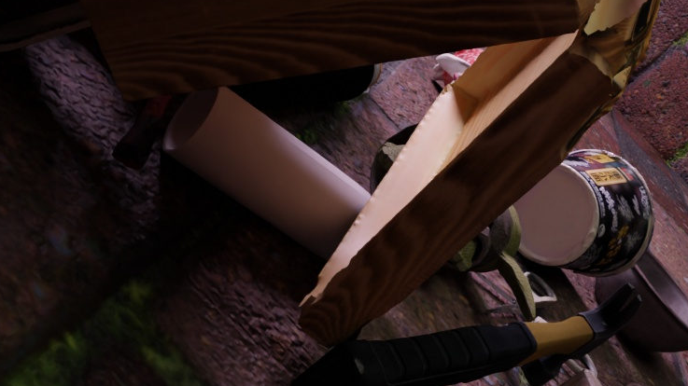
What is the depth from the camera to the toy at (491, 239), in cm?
68.5
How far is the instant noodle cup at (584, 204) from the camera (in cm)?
88.9
